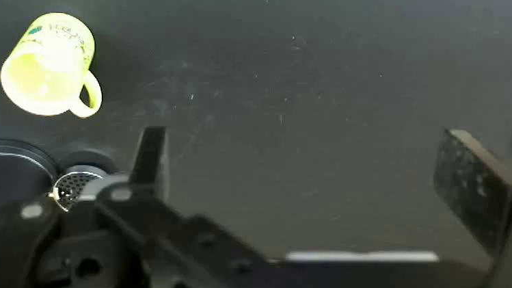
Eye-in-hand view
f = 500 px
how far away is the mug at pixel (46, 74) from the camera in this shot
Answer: About 61.6cm.
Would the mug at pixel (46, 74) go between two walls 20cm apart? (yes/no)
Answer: Yes.
